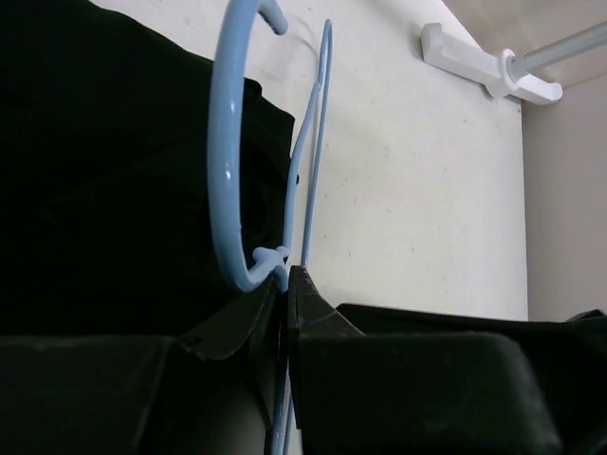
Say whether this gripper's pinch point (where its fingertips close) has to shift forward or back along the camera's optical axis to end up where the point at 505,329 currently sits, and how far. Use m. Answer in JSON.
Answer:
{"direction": "back", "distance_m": 0.025}

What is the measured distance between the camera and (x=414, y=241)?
0.350m

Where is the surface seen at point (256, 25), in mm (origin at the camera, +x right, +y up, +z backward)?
(-34, 144, -255)

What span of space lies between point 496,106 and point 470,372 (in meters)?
0.590

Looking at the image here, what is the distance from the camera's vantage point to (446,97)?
426 mm

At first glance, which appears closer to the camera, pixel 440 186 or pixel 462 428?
pixel 462 428

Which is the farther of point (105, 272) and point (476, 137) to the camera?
point (476, 137)

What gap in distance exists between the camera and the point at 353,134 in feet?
1.013

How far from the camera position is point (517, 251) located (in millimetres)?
515

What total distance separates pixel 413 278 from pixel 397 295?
2.9cm

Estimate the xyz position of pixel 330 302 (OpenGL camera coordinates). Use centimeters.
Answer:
(1.8, -5.1, -27.1)

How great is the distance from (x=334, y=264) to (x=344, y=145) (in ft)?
0.322

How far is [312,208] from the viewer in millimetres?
268

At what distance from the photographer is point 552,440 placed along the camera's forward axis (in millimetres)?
29

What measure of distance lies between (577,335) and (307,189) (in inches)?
7.35

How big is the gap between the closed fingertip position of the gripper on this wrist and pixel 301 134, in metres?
0.142

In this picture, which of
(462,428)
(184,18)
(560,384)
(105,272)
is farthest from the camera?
(184,18)

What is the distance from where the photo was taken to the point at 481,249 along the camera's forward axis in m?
0.440

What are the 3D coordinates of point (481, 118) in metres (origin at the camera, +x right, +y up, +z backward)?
(0.232, 0.152, -0.486)

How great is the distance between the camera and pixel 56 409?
0.029 metres

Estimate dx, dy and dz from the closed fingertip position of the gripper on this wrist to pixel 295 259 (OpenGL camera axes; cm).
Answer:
(-0.1, -0.2, -10.4)

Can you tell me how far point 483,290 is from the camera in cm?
43.2

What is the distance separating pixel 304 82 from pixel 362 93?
0.222 ft

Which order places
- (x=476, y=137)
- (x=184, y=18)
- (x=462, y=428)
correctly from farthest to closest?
(x=476, y=137) > (x=184, y=18) > (x=462, y=428)

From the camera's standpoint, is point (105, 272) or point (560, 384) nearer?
point (560, 384)

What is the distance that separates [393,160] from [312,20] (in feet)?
0.448

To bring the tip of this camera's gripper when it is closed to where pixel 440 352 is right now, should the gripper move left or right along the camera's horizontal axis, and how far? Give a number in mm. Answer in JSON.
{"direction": "right", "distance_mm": 18}
